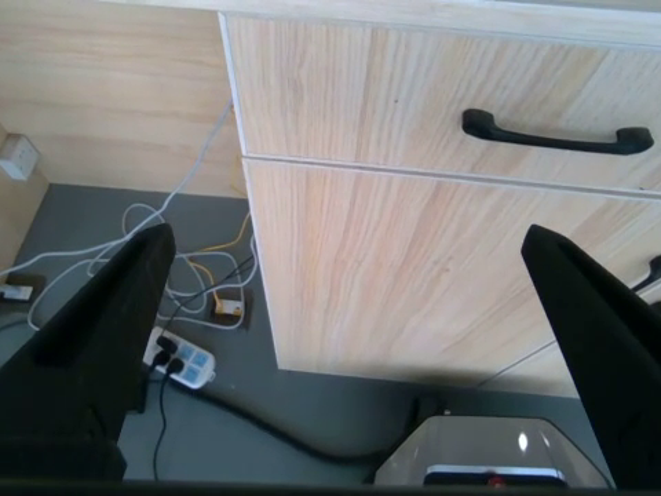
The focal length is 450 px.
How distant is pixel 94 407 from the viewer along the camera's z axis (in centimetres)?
8.2

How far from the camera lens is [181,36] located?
2.525 feet

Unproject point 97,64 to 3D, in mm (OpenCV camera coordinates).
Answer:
(-429, -338, 828)

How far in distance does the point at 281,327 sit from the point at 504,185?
440mm

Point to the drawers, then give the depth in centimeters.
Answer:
(430,97), 29.5 centimeters

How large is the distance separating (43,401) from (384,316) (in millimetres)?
591

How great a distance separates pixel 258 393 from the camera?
3.209 feet

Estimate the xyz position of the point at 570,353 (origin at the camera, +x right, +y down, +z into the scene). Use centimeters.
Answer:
(5.6, 2.5, 10.7)

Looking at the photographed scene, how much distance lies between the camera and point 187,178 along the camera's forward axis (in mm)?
1108

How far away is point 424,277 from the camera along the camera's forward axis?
529 millimetres

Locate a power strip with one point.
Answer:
(189, 361)

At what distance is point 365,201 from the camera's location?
402 mm

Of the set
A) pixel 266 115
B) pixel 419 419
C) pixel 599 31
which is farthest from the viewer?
pixel 419 419

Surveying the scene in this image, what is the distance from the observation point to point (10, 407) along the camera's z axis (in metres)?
0.069

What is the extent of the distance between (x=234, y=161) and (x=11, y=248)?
56.2 centimetres

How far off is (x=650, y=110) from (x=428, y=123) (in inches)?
5.49

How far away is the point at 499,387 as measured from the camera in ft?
3.237

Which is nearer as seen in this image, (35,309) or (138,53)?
(138,53)

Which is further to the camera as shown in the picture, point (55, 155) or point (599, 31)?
point (55, 155)
